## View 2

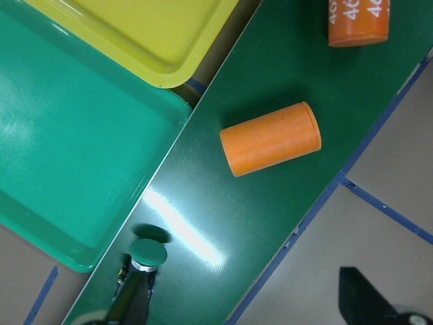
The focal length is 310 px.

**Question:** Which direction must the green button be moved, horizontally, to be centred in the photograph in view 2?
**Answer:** right

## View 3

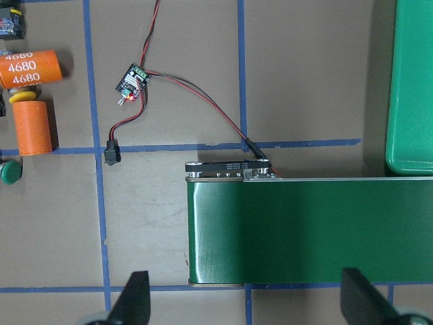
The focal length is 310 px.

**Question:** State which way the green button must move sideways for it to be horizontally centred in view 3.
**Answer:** right

